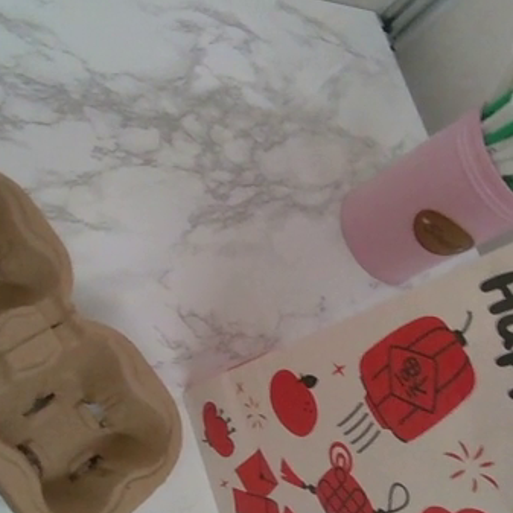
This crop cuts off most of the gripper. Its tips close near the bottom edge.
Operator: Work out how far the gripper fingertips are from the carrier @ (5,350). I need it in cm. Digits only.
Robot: 24.3
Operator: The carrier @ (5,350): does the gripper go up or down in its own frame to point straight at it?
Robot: down
